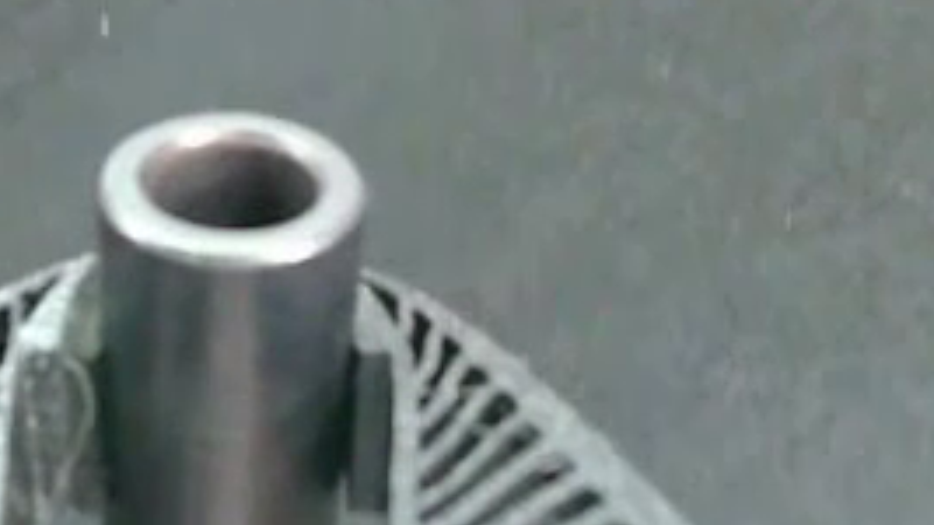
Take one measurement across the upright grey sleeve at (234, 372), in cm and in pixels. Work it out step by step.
Real size ≈ 1.9 cm
Endpoints: (99, 372), (348, 372)
Size in the image = 348 - 99 = 249 px
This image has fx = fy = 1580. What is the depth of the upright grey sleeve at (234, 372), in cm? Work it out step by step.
Depth = focal length × real size / size in the image = 1580 × 1.9 / 249 = 12.1 cm
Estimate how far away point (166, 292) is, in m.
0.112
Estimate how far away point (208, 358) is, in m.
0.114
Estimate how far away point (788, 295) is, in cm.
24.6
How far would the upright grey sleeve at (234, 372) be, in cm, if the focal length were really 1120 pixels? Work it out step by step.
Depth = focal length × real size / size in the image = 1120 × 1.9 / 249 = 8.5 cm
